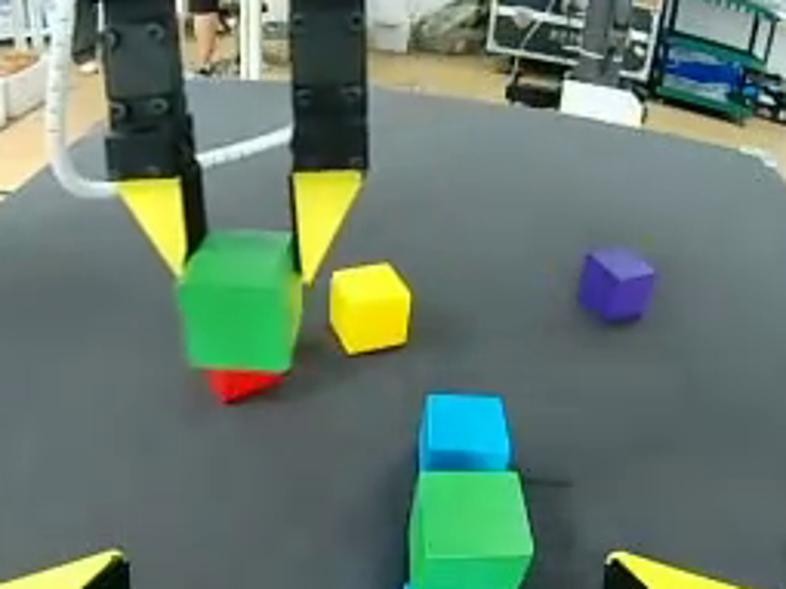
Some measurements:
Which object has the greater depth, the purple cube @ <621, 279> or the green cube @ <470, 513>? the purple cube
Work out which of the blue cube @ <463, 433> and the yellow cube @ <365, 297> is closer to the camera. the blue cube
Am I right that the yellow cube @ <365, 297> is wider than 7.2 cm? no
